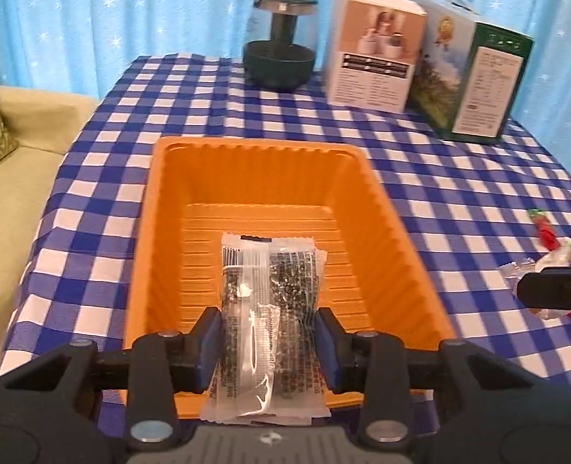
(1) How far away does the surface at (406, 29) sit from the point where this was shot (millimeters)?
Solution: 554 millimeters
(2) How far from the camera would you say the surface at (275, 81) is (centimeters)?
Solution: 63.3 centimeters
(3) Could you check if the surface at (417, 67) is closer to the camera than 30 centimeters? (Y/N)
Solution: N
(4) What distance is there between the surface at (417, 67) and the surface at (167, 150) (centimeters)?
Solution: 49.5 centimeters
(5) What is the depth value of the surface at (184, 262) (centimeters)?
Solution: 35.2 centimeters
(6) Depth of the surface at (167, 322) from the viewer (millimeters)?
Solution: 274 millimeters
